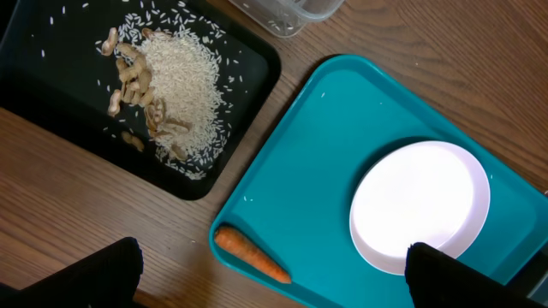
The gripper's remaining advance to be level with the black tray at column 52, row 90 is 22.7 centimeters.
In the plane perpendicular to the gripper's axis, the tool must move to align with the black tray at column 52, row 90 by 24.0 centimeters left and 0.4 centimeters up.
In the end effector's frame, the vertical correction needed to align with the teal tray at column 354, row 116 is 3.3 centimeters down.
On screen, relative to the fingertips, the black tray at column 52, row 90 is higher.
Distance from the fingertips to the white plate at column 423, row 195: 33.4 centimeters.
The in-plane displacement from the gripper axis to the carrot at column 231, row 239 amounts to 5.3 centimeters left and 17.1 centimeters down.
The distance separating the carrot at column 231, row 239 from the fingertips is 26.1 centimeters.
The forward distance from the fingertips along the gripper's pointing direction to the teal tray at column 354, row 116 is 24.7 centimeters.
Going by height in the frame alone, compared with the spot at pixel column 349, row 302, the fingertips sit higher.
